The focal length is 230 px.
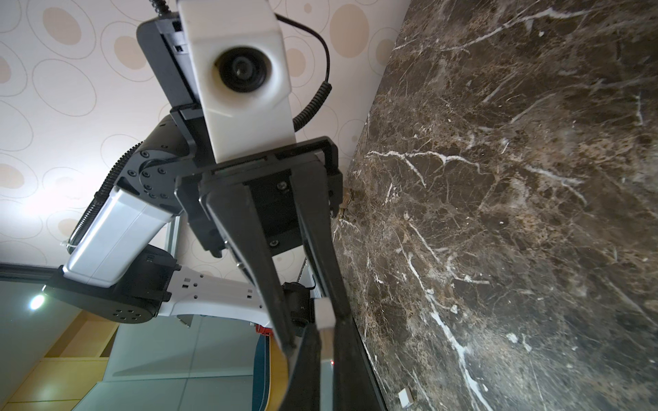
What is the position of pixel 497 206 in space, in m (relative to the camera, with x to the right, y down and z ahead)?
(0.188, 0.002, 0.256)

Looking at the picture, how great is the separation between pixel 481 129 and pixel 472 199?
8.6 cm

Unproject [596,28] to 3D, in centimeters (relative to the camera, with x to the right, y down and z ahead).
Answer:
(24.3, -14.8, 20.8)

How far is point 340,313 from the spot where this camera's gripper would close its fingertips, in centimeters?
0.9

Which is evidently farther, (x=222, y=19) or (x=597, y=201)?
(x=597, y=201)

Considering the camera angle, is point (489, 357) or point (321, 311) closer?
point (321, 311)

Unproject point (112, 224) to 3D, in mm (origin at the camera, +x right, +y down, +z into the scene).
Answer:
(-225, 20, 240)

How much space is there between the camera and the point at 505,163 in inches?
10.16

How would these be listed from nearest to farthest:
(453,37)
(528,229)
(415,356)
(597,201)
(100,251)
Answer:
(597,201), (528,229), (100,251), (415,356), (453,37)

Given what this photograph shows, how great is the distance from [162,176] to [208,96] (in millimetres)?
149

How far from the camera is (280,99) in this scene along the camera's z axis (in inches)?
4.31

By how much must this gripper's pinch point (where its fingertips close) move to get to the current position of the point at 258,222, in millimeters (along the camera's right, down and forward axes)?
(-36, -42, 21)

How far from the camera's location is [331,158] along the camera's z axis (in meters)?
0.161

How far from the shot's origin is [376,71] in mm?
632

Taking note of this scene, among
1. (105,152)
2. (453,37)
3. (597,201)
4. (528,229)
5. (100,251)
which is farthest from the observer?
(105,152)

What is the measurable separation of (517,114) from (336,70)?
1.524 feet

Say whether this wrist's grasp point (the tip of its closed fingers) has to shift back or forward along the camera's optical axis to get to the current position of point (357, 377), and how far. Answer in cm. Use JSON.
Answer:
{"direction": "back", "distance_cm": 3.0}

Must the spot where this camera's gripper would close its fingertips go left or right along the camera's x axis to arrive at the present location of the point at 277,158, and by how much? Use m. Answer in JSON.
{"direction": "left", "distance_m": 0.032}

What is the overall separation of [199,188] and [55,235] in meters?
0.811

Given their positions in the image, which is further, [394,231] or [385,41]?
[385,41]

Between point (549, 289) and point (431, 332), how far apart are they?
0.472ft

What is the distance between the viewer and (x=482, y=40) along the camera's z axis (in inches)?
12.56

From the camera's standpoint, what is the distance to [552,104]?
0.746 feet

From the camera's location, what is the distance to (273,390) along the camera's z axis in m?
0.691

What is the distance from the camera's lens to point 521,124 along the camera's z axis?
0.250m

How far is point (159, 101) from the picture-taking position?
0.541 metres

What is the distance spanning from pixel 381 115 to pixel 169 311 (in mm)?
534
